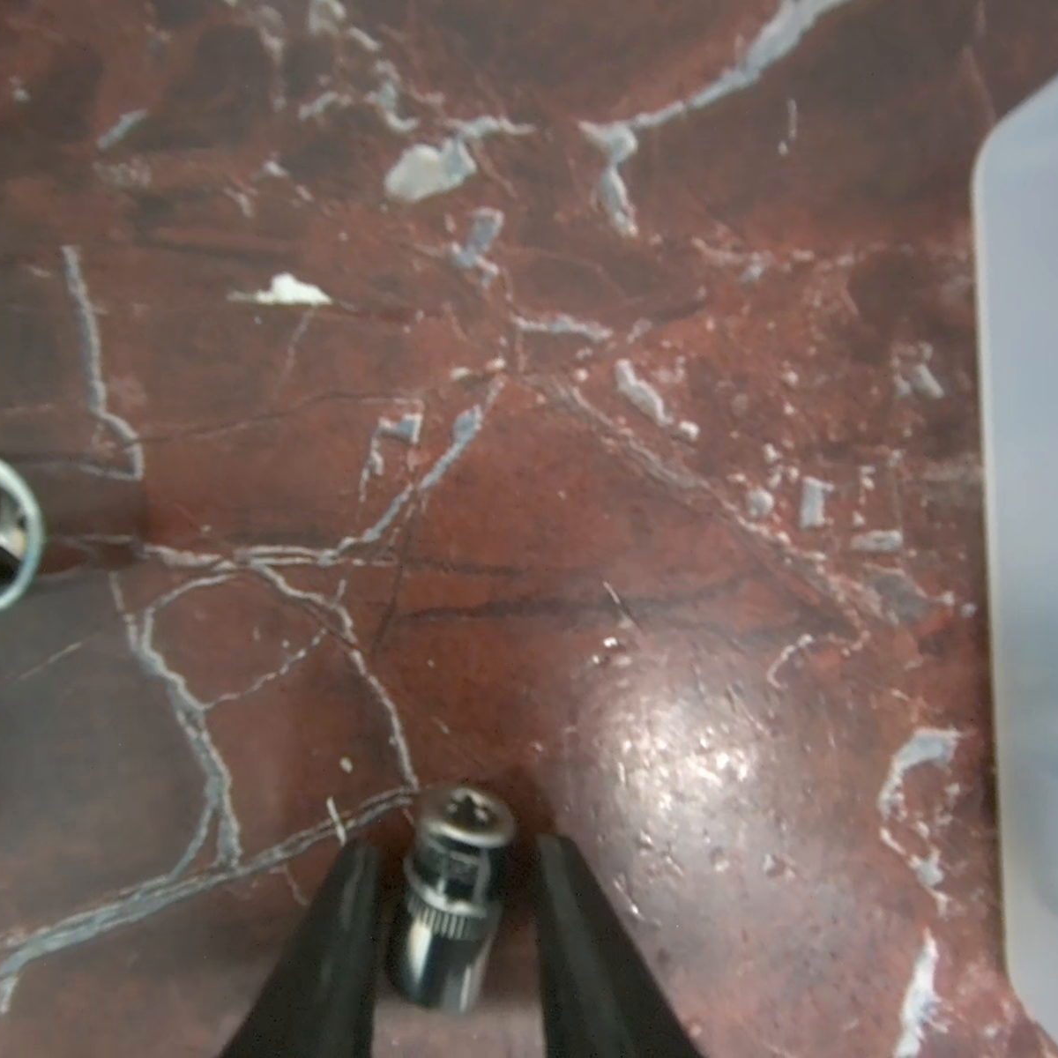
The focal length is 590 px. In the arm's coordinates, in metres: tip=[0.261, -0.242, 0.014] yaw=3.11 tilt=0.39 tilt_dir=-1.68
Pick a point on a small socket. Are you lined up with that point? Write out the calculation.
Small socket: at (448, 892)
Where the gripper would land: (454, 862)
Gap right in the image ~ -0.002 m
Gap up in the image ~ -0.002 m
Image right, in the arm's axes = (cos(yaw), sin(yaw)) = (cos(3.11), sin(3.11)) = (-1.000, 0.032)
Image up, in the arm's axes = (-sin(yaw), cos(yaw)) = (-0.032, -1.000)
Move = gap right * image right + gap up * image up = -0.002 * (-1.000, 0.032) + (-0.002) * (-0.032, -1.000) = (0.002, 0.002) m
Target = tip + move = (0.261, -0.242) + (0.002, 0.002) = (0.263, -0.240) m
Distance to move = sqrt(0.002**2 + 0.002**2) = 0.003 m
Lined up (within 0.02 m)? 0.003 < 0.02, so yes
